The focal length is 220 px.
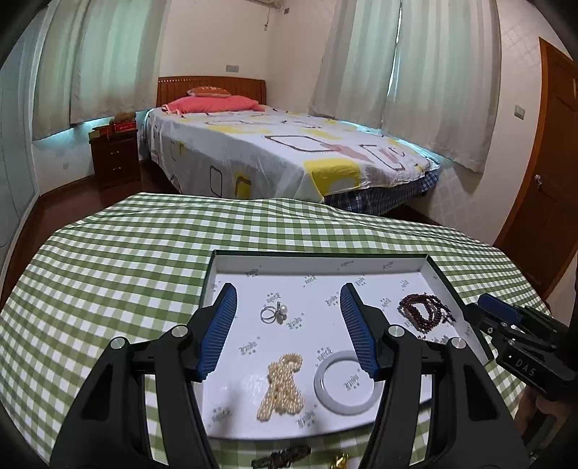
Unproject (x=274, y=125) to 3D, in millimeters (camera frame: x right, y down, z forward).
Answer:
(-73, -532, 1017)

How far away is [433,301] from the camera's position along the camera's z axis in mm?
261

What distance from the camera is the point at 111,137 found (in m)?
1.268

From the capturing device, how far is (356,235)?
1.257 ft

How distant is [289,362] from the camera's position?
0.600ft

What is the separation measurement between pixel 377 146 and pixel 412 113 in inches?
25.77

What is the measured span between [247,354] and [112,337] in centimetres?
15.5

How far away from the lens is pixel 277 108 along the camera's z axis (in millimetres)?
2407

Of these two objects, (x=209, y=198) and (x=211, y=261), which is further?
(x=209, y=198)

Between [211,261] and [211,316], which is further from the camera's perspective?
[211,261]

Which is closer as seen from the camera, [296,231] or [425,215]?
[296,231]

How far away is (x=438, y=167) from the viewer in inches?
52.53

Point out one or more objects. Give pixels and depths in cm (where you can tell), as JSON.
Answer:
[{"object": "shallow white-lined box", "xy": [321, 265], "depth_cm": 29.4}, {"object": "cream pearl strand", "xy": [281, 388]}]

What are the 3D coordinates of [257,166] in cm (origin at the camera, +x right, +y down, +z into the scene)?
(-8.9, -18.2, 59.5)

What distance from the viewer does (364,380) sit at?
0.178 m

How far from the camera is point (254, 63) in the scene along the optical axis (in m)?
2.164

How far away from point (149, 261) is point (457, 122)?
1.809 m

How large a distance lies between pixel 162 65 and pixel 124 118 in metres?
0.721
